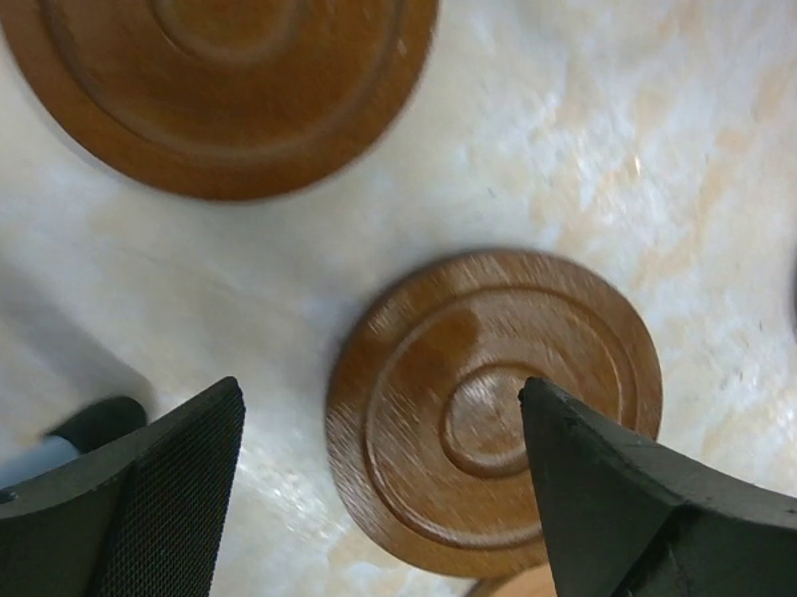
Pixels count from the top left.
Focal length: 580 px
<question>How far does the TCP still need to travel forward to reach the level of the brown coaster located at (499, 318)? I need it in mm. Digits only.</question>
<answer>32</answer>
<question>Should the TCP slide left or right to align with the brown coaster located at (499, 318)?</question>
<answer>right</answer>
